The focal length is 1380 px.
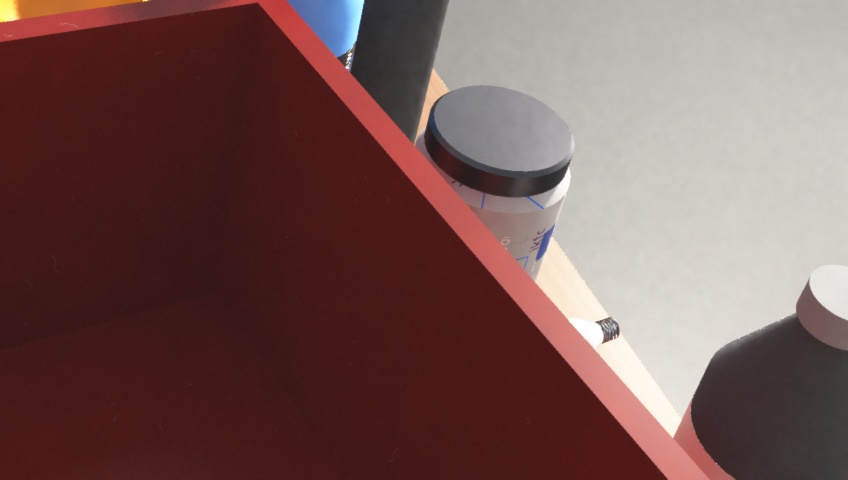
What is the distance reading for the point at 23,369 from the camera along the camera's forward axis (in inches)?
24.34

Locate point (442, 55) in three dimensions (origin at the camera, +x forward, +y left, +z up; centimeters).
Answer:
(240.4, -3.2, 32.1)

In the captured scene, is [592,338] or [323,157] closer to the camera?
[323,157]

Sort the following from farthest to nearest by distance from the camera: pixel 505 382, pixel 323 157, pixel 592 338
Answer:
pixel 592 338 > pixel 323 157 > pixel 505 382

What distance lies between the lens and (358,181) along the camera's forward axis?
1.759 ft

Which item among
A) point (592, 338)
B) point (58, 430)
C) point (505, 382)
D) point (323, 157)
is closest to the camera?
point (505, 382)

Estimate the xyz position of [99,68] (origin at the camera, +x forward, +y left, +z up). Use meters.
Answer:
(0.551, 0.130, 0.068)

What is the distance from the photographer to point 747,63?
2.59m

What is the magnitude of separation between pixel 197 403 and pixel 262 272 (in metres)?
0.07

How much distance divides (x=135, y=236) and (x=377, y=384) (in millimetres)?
141

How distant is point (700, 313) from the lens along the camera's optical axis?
2.02 m

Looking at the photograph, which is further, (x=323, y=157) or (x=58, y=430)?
(x=58, y=430)

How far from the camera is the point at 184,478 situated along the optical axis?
0.59m

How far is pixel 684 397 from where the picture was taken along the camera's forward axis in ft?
6.17

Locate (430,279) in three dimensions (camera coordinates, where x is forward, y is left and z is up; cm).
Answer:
(50.8, -0.2, -1.5)

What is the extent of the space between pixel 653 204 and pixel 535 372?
69.57 inches

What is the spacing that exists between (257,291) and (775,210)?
5.707 feet

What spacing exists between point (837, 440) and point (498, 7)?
213.3 cm

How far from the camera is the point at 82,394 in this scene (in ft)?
2.02

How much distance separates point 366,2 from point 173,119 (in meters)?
0.16

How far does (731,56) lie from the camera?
2.60m

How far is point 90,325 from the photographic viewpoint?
646 mm

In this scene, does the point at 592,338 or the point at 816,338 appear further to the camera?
the point at 592,338
